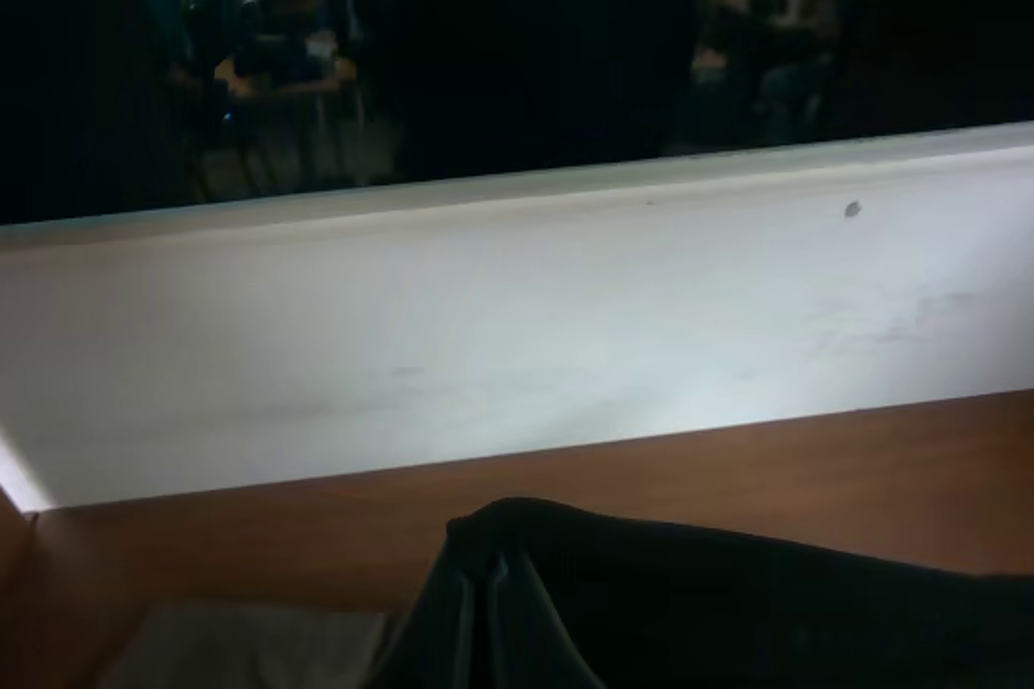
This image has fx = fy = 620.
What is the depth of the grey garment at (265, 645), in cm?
62.5
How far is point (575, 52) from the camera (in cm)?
63.7
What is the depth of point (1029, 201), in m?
0.706
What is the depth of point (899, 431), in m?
0.866
